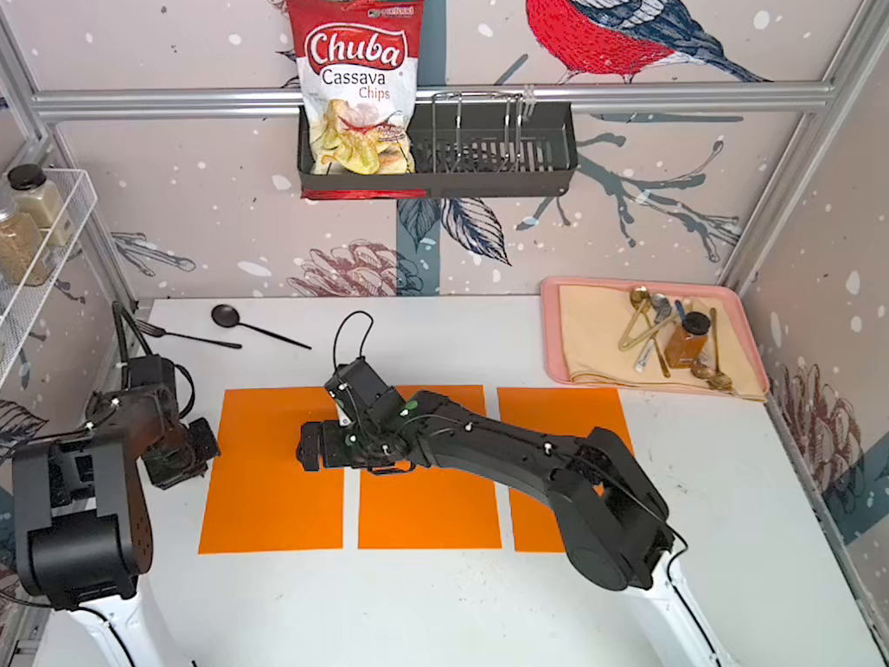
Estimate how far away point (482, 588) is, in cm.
87.7
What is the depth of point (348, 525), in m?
0.938
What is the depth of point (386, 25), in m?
0.841
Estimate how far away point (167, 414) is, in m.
0.757
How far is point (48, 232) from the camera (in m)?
0.823
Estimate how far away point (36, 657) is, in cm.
82.3
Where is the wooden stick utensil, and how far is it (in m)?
(716, 368), 1.105 m
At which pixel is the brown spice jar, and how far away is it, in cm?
(10, 239), 76.1 cm
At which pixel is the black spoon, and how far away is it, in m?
(225, 315), 1.186 m
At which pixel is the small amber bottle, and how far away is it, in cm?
(685, 345), 106.8 cm
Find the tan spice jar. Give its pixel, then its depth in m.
(35, 194), 0.815 m
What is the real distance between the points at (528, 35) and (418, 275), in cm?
47.5
